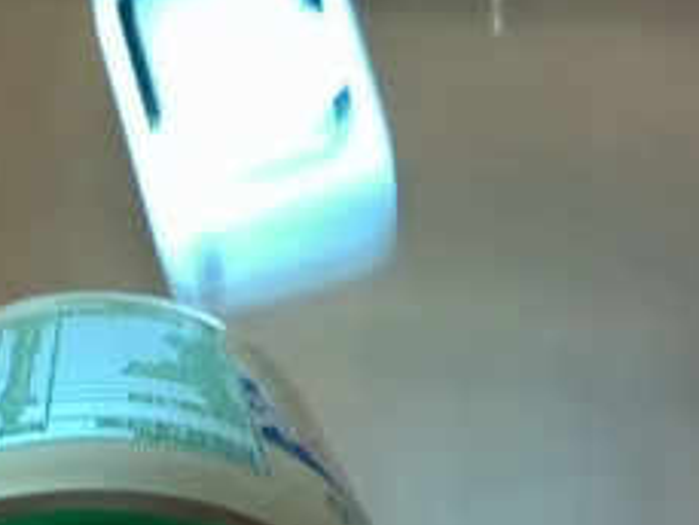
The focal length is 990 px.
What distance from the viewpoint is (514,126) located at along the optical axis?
43.2 centimetres

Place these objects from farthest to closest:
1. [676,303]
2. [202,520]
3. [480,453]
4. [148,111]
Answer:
[676,303], [480,453], [148,111], [202,520]

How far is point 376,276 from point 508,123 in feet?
0.283

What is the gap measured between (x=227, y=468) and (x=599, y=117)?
1.232 ft

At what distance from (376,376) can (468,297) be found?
0.048 metres

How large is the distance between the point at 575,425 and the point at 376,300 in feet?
0.277

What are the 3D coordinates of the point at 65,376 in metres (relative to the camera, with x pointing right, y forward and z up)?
(-0.026, 0.088, -0.011)

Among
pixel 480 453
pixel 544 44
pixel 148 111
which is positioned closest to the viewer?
pixel 148 111

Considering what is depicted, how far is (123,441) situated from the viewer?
8.0 cm

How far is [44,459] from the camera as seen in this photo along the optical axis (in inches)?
3.01

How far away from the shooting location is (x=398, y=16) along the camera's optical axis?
45.3 cm

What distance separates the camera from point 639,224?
16.31 inches

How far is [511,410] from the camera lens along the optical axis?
1.260 ft

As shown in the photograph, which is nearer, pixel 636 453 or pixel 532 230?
pixel 636 453

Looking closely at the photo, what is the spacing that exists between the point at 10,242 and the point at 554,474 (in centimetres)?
23.3

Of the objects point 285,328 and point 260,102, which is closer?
point 260,102

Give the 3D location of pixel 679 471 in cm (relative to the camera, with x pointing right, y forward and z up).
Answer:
(11.1, 37.7, -7.3)

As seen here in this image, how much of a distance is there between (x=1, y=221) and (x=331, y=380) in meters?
0.158

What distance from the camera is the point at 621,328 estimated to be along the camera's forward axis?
0.398 m

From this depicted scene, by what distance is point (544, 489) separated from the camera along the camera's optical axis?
0.373m

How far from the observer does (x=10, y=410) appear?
0.083 m

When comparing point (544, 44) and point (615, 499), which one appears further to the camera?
point (544, 44)

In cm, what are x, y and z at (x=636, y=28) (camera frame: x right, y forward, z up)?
(11.5, 45.0, 9.7)
